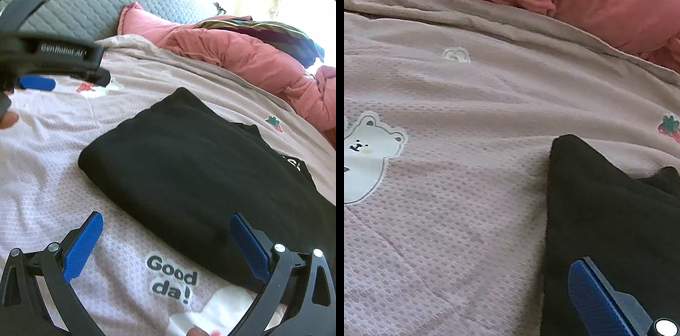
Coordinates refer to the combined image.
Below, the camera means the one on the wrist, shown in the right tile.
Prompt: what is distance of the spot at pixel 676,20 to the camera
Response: 43 centimetres.

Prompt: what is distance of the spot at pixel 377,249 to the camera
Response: 17 centimetres.

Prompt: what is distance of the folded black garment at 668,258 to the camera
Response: 22 centimetres.

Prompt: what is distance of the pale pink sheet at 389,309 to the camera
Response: 15 centimetres.

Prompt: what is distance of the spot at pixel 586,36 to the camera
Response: 43 centimetres.

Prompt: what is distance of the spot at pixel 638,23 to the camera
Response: 43 centimetres.

